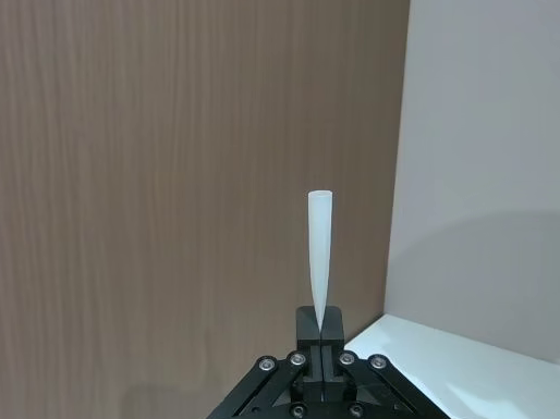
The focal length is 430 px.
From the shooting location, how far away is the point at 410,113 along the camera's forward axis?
2.360ft

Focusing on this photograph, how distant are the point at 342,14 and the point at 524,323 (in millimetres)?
550

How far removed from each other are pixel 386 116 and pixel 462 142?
0.129 metres

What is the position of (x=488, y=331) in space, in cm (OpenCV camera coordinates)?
(35.6, 20.8, 70.3)

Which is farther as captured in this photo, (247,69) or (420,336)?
(420,336)

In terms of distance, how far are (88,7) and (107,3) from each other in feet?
0.047

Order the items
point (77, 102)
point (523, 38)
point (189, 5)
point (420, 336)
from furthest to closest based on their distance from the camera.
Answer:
point (420, 336), point (523, 38), point (189, 5), point (77, 102)

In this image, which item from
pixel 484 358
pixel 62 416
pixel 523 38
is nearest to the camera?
pixel 62 416

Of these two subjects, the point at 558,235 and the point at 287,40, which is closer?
the point at 287,40

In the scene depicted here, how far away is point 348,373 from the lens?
148mm

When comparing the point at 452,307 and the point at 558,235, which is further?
the point at 452,307

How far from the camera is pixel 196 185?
395 millimetres

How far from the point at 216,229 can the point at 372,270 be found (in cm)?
39.7

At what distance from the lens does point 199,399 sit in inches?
17.36

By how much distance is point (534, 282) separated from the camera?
0.648 meters

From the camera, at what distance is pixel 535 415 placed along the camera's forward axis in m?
0.529

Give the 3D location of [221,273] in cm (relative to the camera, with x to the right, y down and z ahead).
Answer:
(-5.9, 6.6, 43.9)

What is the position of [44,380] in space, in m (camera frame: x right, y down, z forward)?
(-0.168, 0.122, 0.308)

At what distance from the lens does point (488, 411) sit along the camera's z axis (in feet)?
1.752

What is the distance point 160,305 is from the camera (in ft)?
1.253

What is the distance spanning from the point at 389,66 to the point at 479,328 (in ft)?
1.517

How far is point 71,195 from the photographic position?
1.000 feet

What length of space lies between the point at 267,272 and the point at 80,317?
0.732ft
